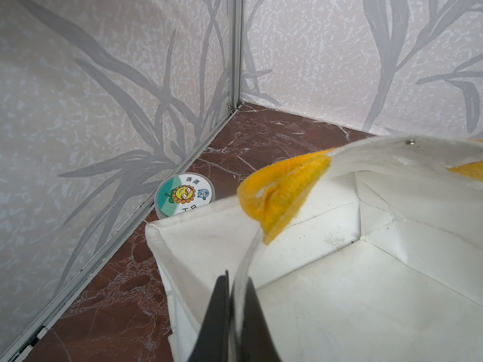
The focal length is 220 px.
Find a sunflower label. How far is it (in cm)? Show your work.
Location: (185, 191)
Endpoints: (156, 201), (210, 183)
Span in pixels = sqrt((210 - 156)**2 + (201 - 183)**2) = 57 px
Actual span ~ 7.7 cm
Depth = focal length * actual span / span in pixels = 220 * 7.7 / 57 = 29.7 cm
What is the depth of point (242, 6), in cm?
56.7
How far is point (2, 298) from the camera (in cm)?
27.3
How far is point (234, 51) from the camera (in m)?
0.621
